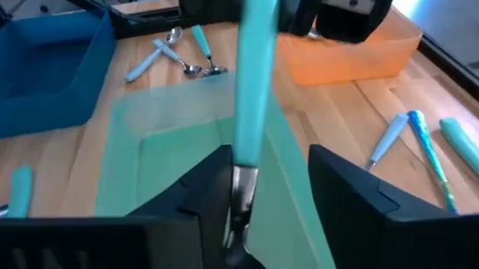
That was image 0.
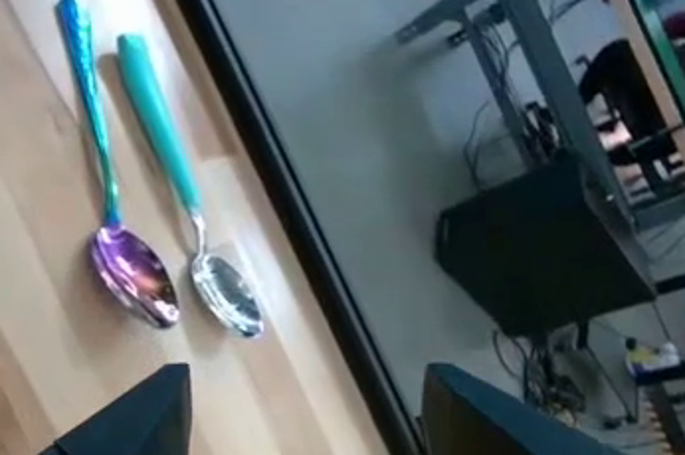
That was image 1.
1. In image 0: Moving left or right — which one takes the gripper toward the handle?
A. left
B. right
B
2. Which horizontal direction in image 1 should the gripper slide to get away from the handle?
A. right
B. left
A
